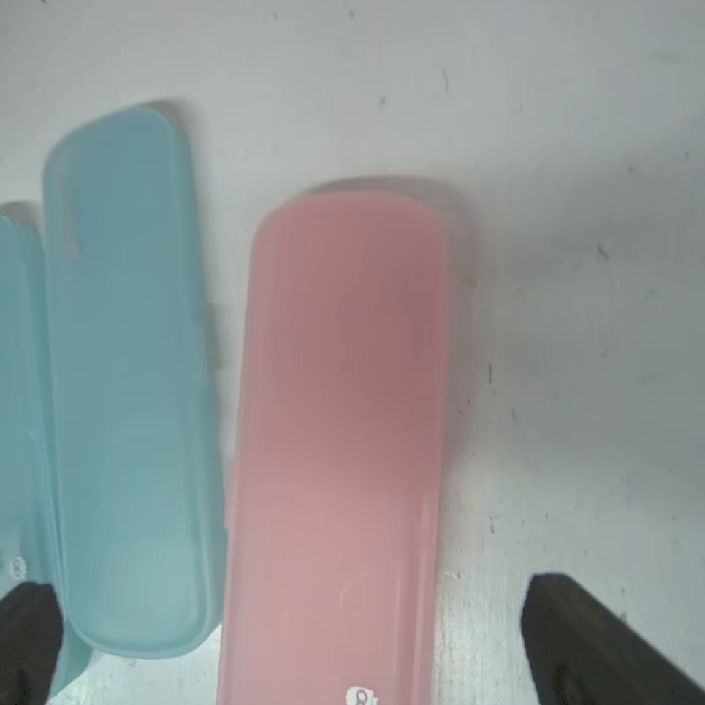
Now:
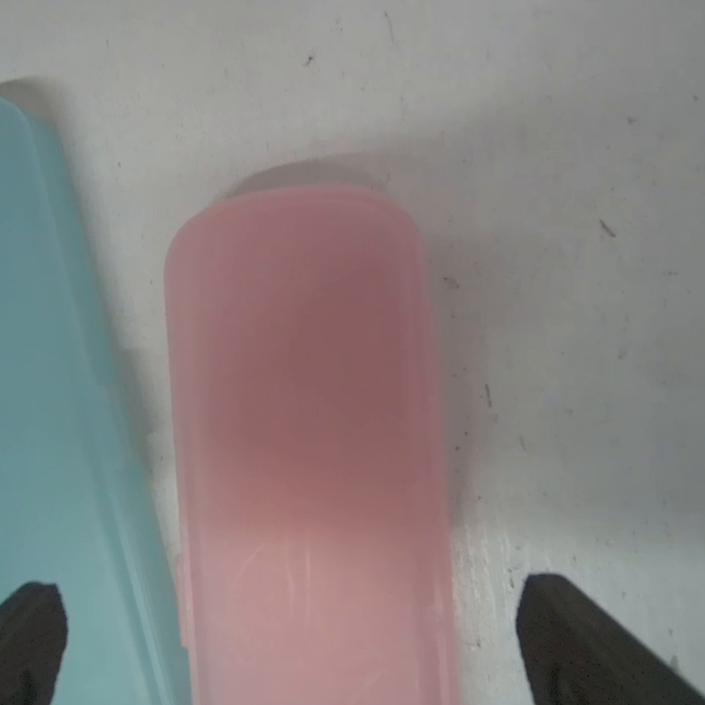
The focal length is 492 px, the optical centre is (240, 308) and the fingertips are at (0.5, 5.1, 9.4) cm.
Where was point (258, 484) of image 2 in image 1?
[298, 414]
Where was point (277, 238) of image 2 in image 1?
[338, 229]
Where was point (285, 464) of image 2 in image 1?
[321, 402]
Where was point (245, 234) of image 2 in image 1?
[315, 224]
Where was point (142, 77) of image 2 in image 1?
[255, 104]
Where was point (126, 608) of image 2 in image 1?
[188, 496]
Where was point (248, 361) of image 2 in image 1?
[304, 321]
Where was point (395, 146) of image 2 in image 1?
[439, 171]
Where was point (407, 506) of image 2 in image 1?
[410, 453]
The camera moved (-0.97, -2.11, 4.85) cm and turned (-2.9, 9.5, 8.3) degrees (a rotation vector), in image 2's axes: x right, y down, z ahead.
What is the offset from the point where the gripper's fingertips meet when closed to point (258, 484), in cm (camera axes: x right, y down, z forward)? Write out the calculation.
Same point in image 1: (298, 414)
Lens distortion: small
Corrected for the turn = (298, 414) rotated by (2.9, -9.5, -8.3) degrees = (229, 384)
Parallax in y = 384 - 484 = -100 px
Pixels from centre = 384 - 308 = 76 px
Depth = (focal length * move down - pixels from centre * move ahead) / parallax = (492 * (-2.11) - 76 * 4.85) / (-100) = (-1038.12 - 368.6) / (-100) = -1406.72 / (-100) = 14.1 cm
Right of the camera ≈ 0.5 cm
Down from the camera ≈ 4.7 cm
From the fingertips = (right, down, depth) - fingertips = (0.5, 4.7, 14.1) - (0.5, 5.1, 9.4) = (0.0, -0.4, 4.7) cm
Between the fingers? no
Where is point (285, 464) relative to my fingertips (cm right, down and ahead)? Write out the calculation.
Same point in image 1: (321, 402)
Lens distortion: small
Corrected for the turn = (321, 402) rotated by (2.9, -9.5, -8.3) degrees = (249, 369)
Parallax in y = 369 - 464 = -95 px
Pixels from centre = 369 - 308 = 61 px
Depth = (focal length * move down - pixels from centre * move ahead) / parallax = (492 * (-2.11) - 61 * 4.85) / (-95) = (-1038.12 - 295.85) / (-95) = -1333.97 / (-95) = 14.0 cm
Right of the camera ≈ 1.3 cm
Down from the camera ≈ 4.2 cm
From the fingertips = (right, down, depth) - fingertips = (1.3, 4.2, 14.0) - (0.5, 5.1, 9.4) = (0.8, -0.9, 4.6) cm
Between the fingers? no
